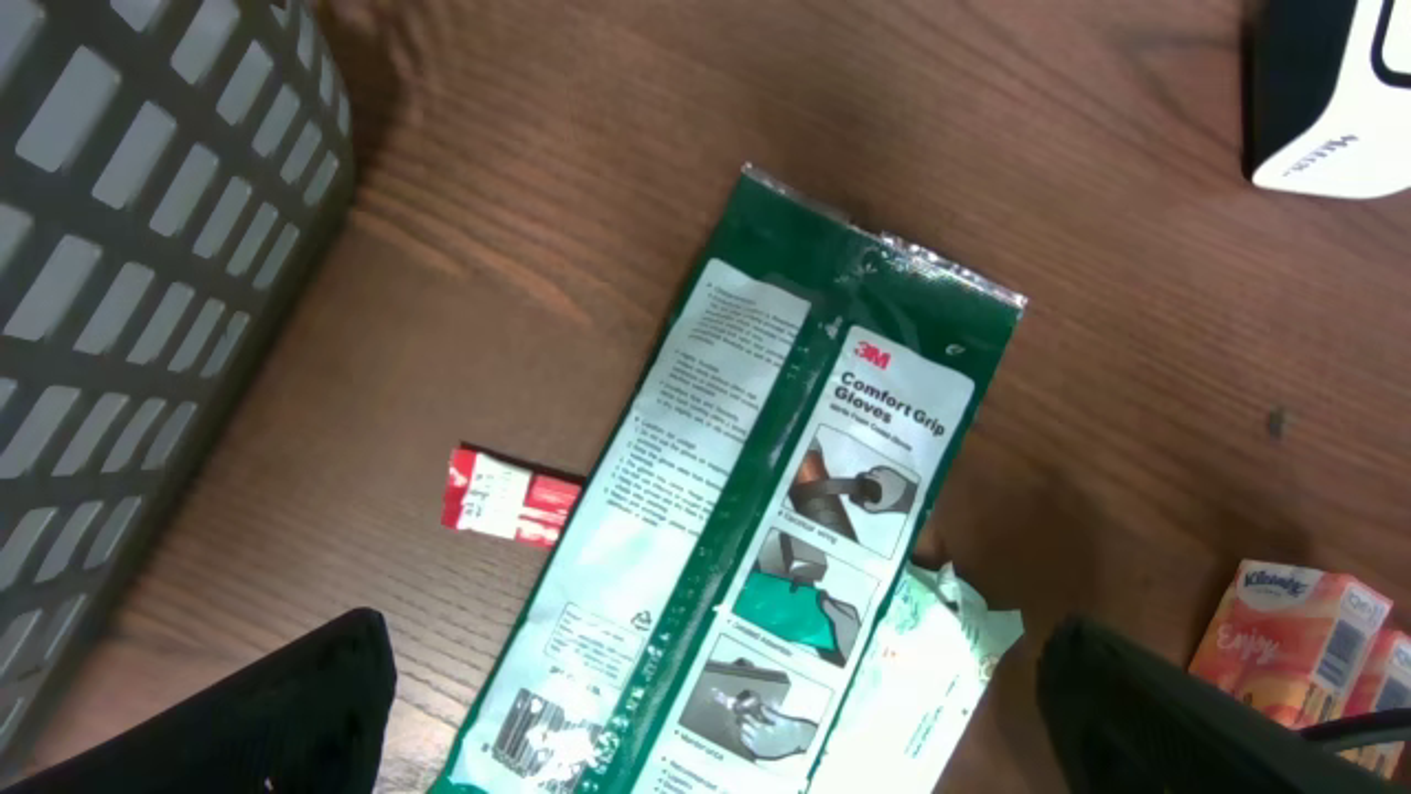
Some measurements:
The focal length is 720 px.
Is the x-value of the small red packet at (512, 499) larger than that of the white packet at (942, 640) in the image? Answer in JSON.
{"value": "no"}
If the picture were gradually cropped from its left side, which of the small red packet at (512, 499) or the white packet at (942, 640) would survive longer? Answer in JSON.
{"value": "the white packet"}
